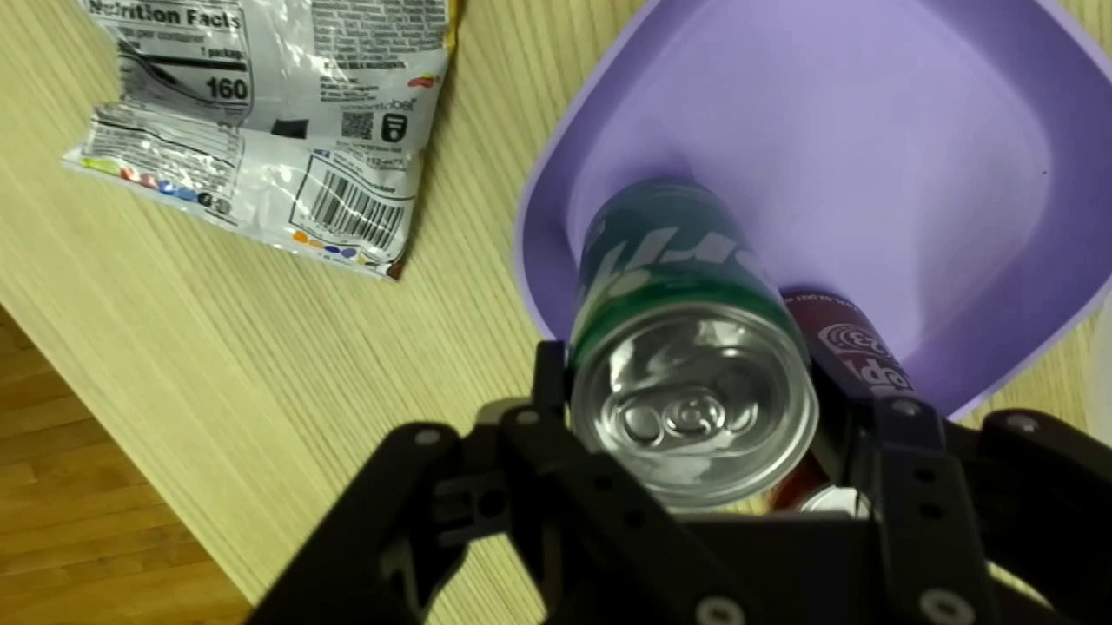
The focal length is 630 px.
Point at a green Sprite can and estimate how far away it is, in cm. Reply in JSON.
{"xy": [669, 261], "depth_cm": 15.2}
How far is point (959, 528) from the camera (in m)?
0.08
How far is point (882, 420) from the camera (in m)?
0.12
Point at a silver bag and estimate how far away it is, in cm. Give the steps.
Pixel: (261, 131)
Opposite edges: (97, 108), (428, 139)
Apparent size = √((428 − 97)² + (139 − 108)²) = 332 px
Actual size ≈ 11.2 cm
Distance from the camera = focal length × actual size ÷ apparent size = 630 × 11.2 ÷ 332 = 21.3 cm
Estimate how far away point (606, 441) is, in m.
0.15
